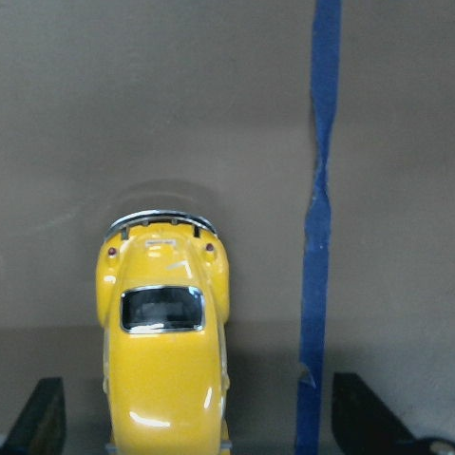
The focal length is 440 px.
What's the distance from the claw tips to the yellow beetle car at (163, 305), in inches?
1.6 inches.

